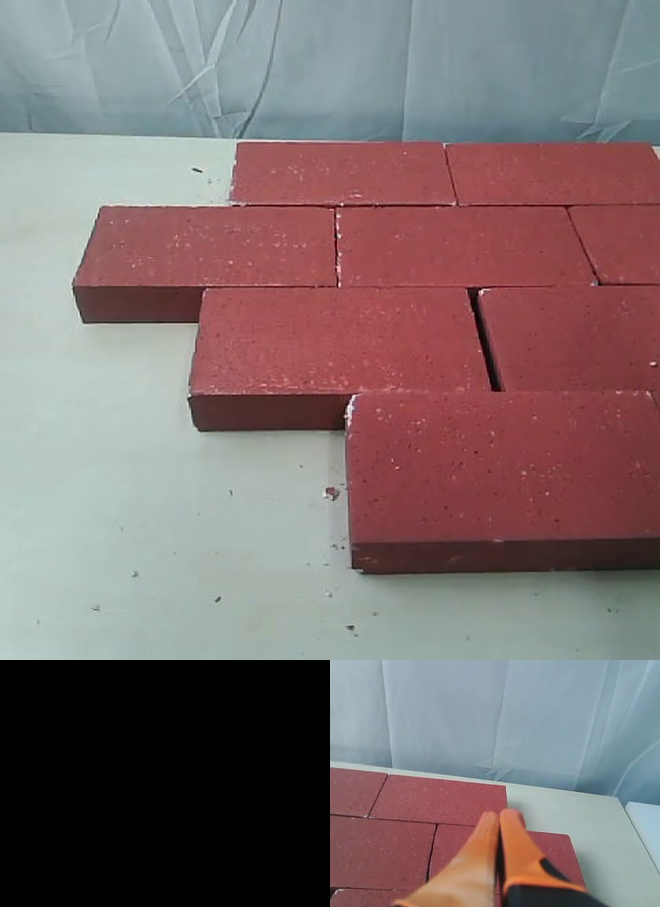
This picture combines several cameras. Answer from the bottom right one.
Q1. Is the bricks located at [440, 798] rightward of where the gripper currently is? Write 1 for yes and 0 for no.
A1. 0

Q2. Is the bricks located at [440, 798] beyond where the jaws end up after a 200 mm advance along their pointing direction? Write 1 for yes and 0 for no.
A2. 1

